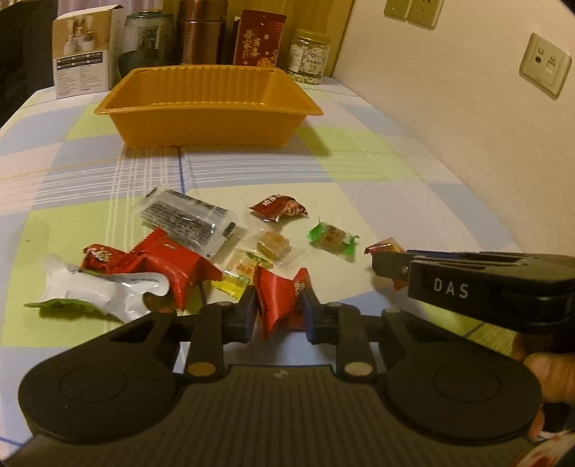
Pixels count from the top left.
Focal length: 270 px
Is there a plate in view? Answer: no
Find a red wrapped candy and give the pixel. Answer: <279, 299>
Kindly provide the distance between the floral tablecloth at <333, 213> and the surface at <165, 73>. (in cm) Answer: no floral tablecloth in view
